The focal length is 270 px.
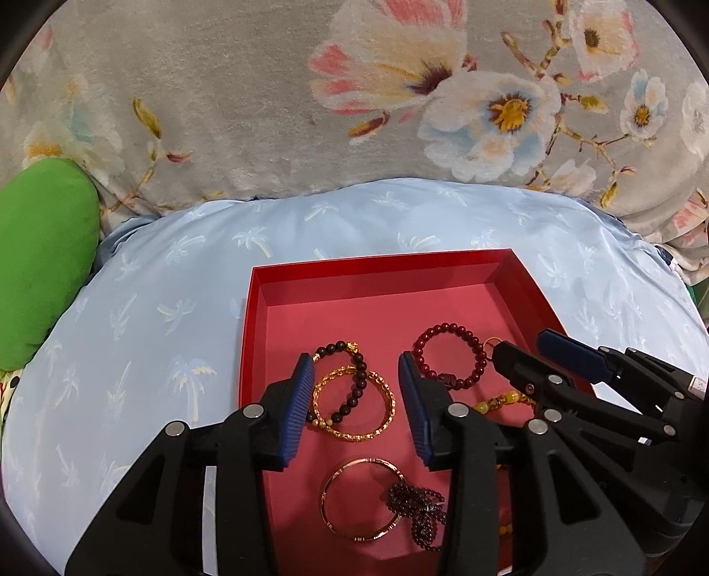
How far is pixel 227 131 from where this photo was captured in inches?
10.63

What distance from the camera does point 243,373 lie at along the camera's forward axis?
14.9 cm

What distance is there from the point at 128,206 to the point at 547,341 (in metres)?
0.561

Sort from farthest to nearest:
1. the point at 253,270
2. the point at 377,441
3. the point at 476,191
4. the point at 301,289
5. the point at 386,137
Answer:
1. the point at 476,191
2. the point at 386,137
3. the point at 301,289
4. the point at 253,270
5. the point at 377,441

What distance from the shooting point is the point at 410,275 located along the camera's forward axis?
0.781ft

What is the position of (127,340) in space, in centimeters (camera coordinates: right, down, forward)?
(-22.4, 5.2, 19.6)

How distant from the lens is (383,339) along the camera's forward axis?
222mm

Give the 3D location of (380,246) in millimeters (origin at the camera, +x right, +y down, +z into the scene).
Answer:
(26, -43, 275)

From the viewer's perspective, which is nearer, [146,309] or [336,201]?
[146,309]

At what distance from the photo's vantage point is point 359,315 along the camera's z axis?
0.776 feet

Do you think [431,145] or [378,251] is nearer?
[378,251]

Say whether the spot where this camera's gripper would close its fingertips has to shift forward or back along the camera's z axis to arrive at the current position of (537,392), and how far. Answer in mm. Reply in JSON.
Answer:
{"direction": "back", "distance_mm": 39}

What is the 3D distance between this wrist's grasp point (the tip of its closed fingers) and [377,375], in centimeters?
7.3

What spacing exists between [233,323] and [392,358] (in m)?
0.138

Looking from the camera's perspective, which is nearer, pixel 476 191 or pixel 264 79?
pixel 264 79

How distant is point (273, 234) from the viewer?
0.286 m

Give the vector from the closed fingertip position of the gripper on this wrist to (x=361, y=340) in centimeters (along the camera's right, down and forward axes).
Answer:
(0.6, 0.8, 9.0)

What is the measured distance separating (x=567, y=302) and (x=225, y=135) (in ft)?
1.509

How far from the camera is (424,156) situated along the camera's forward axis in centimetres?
34.2

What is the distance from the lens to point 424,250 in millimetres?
272

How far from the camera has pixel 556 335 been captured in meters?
0.132

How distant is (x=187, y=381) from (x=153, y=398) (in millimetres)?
38

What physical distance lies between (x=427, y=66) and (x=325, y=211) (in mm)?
216

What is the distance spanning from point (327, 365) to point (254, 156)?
279 mm

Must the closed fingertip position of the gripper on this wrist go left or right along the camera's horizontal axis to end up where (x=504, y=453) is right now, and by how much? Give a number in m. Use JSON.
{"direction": "right", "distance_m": 0.045}

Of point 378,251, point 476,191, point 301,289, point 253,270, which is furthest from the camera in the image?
point 476,191

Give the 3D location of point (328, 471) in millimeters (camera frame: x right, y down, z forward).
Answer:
(-18, 122, 151)
